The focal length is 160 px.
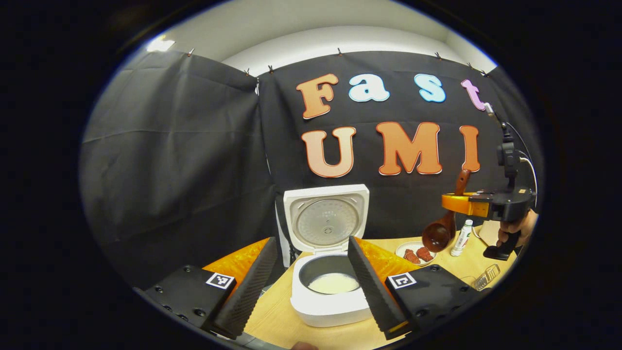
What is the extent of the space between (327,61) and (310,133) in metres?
0.66

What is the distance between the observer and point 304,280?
1.210ft

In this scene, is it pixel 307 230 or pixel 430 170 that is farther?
pixel 430 170

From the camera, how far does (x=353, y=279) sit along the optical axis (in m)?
0.41

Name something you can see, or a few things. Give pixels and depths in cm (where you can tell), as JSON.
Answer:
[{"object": "small plate", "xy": [409, 245], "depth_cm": 57.7}, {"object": "rice cooker", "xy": [326, 291]}, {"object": "spoon bowl", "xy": [437, 236]}, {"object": "white tube", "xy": [461, 238]}, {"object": "tabletop", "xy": [282, 315]}]

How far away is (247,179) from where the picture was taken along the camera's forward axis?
35.56 inches

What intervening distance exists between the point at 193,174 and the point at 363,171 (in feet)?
2.89

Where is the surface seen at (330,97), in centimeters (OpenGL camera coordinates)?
(12.1, 57.0, -86.0)

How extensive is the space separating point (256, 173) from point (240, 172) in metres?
0.14

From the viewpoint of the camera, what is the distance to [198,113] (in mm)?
584

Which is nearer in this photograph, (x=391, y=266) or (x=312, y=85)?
(x=391, y=266)

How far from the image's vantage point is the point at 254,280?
7.8cm

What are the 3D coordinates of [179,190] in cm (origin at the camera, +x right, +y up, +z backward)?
(-56.4, -6.7, -48.5)

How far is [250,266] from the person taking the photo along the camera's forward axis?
8.8 centimetres

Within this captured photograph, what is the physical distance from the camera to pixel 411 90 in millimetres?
634

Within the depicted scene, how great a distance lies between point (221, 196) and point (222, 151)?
27.4cm

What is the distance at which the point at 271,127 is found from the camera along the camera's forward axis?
107.2 cm

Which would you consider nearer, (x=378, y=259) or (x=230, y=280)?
(x=230, y=280)
